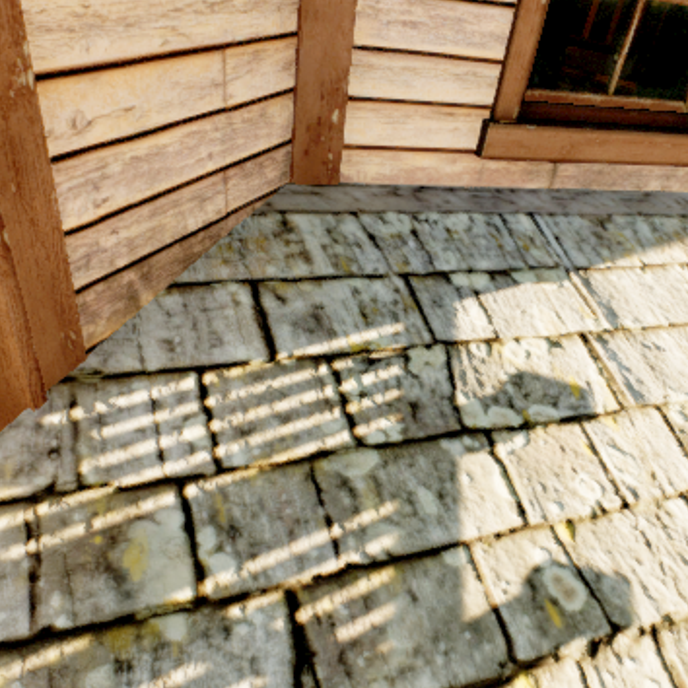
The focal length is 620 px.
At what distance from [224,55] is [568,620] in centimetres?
173

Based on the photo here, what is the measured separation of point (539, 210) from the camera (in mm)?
2531

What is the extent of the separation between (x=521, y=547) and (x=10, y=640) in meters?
1.14

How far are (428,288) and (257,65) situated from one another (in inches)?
33.3

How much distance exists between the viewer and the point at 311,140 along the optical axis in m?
2.22

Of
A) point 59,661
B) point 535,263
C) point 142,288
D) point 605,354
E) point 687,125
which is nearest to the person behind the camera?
point 59,661

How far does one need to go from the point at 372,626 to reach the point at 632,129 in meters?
2.27

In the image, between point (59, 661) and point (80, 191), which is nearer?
point (59, 661)

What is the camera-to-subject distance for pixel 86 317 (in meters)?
1.65

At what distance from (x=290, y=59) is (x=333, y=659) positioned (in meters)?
1.76

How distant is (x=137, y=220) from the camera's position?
170cm

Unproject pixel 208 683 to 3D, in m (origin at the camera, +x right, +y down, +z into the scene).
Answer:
(-0.27, 0.68, 1.23)

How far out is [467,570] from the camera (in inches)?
57.8

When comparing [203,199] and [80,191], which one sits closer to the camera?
[80,191]

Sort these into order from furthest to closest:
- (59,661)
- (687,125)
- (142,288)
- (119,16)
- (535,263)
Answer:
(687,125)
(535,263)
(142,288)
(119,16)
(59,661)

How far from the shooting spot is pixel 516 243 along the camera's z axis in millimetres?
2354

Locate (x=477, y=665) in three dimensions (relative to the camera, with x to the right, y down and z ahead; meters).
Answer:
(0.30, 0.72, 1.33)

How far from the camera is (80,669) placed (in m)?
1.21

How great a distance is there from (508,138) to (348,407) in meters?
1.33

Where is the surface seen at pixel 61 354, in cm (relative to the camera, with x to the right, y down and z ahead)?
(-68, 3, 158)

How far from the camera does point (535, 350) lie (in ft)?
6.57

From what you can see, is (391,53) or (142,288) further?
(391,53)

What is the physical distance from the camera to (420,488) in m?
1.60
